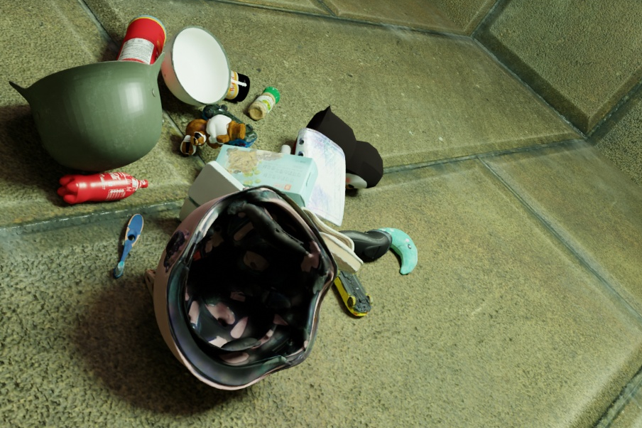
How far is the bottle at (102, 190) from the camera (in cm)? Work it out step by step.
Edges: (57, 190), (148, 184)
True size ≈ 13.6 cm
Size in the image = √((148 - 57)² + (190 - 184)²) = 91 px
Focal length ≈ 650 px
Depth = focal length × true size / size in the image = 650 × 13.6 / 91 = 97.1 cm
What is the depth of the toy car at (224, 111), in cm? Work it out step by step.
Edges: (204, 107), (251, 145)
True size ≈ 11.8 cm
Size in the image = √((251 - 204)² + (145 - 107)²) = 60 px
Depth = focal length × true size / size in the image = 650 × 11.8 / 60 = 127.8 cm
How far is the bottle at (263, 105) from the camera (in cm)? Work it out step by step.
Edges: (277, 89), (250, 117)
True size ≈ 8.5 cm
Size in the image = √((277 - 250)² + (117 - 89)²) = 39 px
Depth = focal length × true size / size in the image = 650 × 8.5 / 39 = 141.7 cm
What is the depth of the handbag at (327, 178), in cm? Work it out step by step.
Edges: (314, 130), (334, 224)
True size ≈ 17.4 cm
Size in the image = √((334 - 314)² + (224 - 130)²) = 96 px
Depth = focal length × true size / size in the image = 650 × 17.4 / 96 = 117.8 cm
